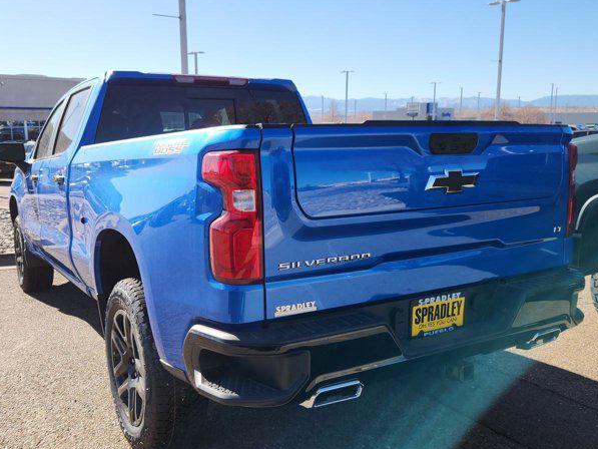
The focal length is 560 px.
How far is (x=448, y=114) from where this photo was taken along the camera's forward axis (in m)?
59.2

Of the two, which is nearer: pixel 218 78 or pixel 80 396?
pixel 80 396

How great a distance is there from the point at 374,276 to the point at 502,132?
100 centimetres

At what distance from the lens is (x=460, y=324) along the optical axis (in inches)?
108

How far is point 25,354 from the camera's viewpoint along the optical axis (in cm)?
442

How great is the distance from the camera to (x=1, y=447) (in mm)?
3094

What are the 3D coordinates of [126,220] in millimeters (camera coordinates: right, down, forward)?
(-880, -18, 2861)

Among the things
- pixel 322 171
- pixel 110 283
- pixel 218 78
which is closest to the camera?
pixel 322 171

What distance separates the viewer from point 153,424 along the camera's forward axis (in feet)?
9.10

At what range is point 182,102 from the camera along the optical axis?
435cm

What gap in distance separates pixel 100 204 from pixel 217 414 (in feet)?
4.73

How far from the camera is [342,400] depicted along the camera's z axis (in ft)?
7.67

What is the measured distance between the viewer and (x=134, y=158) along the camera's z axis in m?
2.87

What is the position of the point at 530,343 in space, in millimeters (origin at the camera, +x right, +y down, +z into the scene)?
(1235, 634, 2998)

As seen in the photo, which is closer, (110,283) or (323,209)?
(323,209)

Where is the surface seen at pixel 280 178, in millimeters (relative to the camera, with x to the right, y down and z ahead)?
(-71, -178, 2196)

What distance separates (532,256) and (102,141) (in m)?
2.93

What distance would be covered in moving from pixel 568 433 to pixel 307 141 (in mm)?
2293

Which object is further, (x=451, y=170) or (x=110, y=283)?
(x=110, y=283)

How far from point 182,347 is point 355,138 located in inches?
45.6

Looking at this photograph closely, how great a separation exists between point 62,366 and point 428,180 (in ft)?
10.2

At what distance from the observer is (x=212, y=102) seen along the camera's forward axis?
4.49 meters

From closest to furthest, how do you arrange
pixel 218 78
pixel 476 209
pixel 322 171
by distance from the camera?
pixel 322 171
pixel 476 209
pixel 218 78
